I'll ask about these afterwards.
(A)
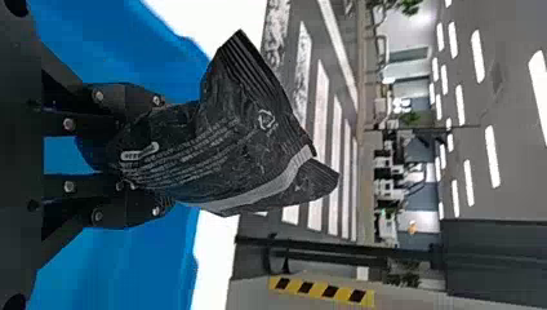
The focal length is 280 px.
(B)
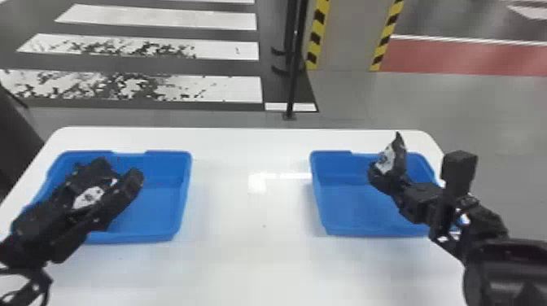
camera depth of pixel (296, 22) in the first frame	3.0m
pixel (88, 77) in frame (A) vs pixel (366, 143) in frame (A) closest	pixel (88, 77) in frame (A)
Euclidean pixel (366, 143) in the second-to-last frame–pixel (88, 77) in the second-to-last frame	7.1m
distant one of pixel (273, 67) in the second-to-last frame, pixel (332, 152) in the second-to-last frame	pixel (332, 152) in the second-to-last frame
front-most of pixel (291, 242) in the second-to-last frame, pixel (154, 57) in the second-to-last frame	pixel (154, 57) in the second-to-last frame
